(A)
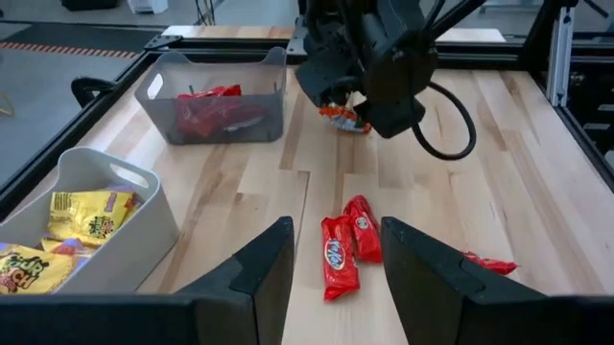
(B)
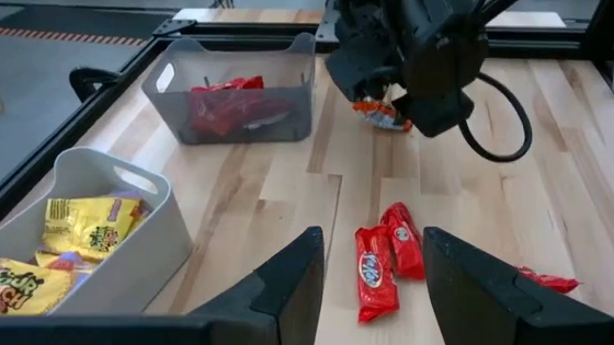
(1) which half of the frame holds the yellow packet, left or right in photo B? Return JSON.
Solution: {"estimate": "left"}
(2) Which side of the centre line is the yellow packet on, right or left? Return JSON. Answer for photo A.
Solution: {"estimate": "left"}
